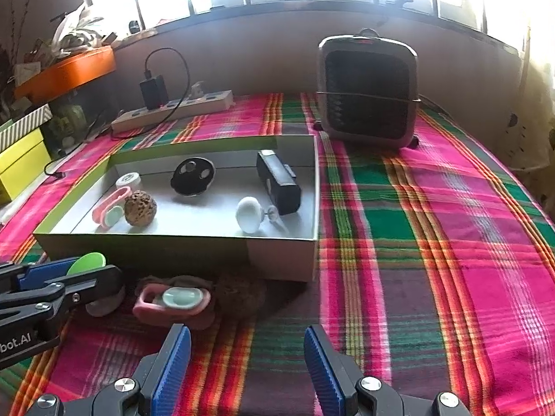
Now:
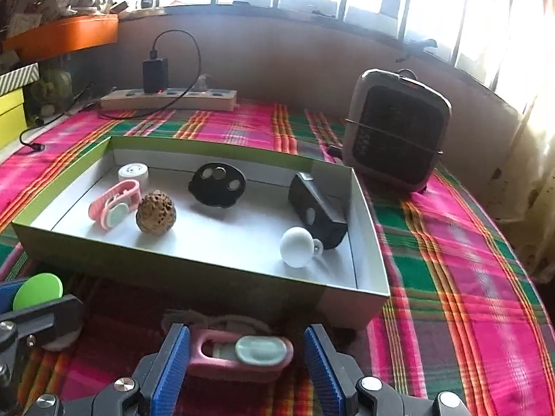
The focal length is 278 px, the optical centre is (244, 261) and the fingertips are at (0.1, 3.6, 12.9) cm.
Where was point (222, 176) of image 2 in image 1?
[193, 168]
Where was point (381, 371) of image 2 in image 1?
[330, 321]
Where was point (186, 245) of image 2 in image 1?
[164, 229]
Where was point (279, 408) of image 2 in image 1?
[218, 353]
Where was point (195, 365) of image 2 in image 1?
[138, 310]
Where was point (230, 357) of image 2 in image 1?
[161, 303]
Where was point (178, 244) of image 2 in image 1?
[158, 230]
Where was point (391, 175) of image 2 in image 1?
[371, 135]
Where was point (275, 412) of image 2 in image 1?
[213, 356]
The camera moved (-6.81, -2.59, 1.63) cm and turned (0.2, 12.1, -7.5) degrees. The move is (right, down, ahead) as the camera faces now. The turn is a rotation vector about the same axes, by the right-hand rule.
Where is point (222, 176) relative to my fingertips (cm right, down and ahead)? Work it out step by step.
Match in image 1: (193, 168)
Lens distortion: small
Corrected for the turn = (193, 168) rotated by (-0.2, -12.1, 7.5) degrees = (143, 153)
Shift in x = 143 − 222 = -79 px
Pixels from centre = 143 − 244 = -101 px
Depth = (focal length × move right − pixels from centre × move ahead) ÷ shift = (278 × (-6.81) − (-101) × 1.63) ÷ (-79) = (-1893.18 − (-164.63)) ÷ (-79) = -1728.55 ÷ (-79) = 21.9 cm
Right of the camera ≈ -1.7 cm
Down from the camera ≈ -6.9 cm
Offset = (right, down, depth) − fingertips = (-1.7, -6.9, 21.9) − (0.1, 3.6, 12.9) = (-1.8, -10.5, 9.0) cm
Between the fingers? no
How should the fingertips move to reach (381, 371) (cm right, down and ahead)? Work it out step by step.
Match in image 1: (330, 321)
Lens distortion: too large to triangulate
Estimated depth ≈ 13.9 cm
Right of the camera ≈ 8.0 cm
Down from the camera ≈ 6.4 cm
Offset = (right, down, depth) − fingertips = (8.0, 6.4, 13.9) − (0.1, 3.6, 12.9) = (7.9, 2.8, 1.0) cm
Between the fingers? no
